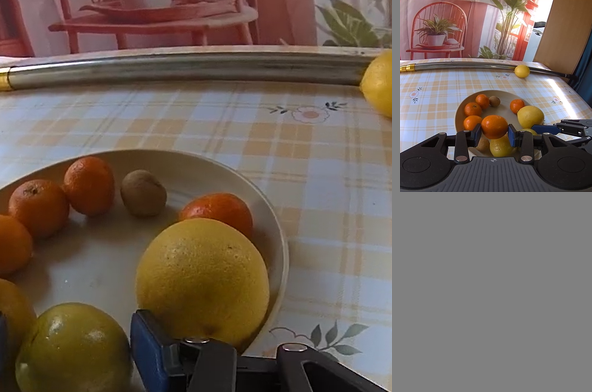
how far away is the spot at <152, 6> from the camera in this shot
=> Roughly 836 millimetres
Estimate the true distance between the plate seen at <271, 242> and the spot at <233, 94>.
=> Roughly 227 millimetres
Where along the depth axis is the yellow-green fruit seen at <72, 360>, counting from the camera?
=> Roughly 120 millimetres
